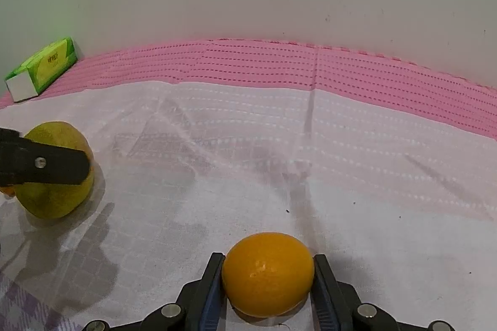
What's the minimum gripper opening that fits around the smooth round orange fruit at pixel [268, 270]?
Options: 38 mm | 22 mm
38 mm
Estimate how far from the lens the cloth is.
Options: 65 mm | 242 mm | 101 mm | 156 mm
156 mm
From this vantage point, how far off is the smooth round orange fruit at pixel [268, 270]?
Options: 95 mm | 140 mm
95 mm
